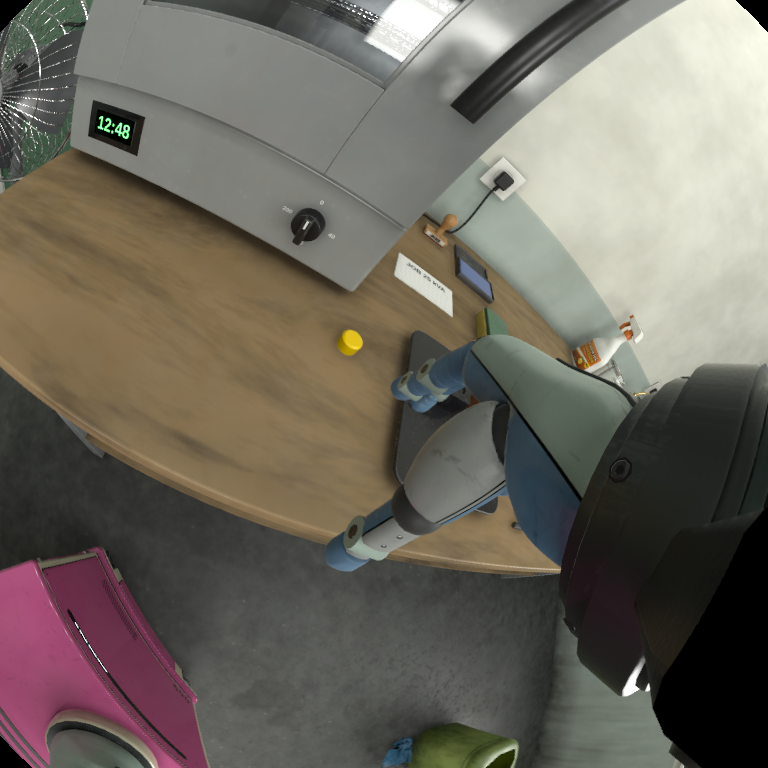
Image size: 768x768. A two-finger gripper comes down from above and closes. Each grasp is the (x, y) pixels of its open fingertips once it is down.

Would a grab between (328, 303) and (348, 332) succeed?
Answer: No

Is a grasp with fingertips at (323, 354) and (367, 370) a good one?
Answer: No

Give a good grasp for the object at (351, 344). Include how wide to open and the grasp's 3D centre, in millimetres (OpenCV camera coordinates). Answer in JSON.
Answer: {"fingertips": [[332, 330], [362, 359]], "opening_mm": 47, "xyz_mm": [-41, -44, 351]}

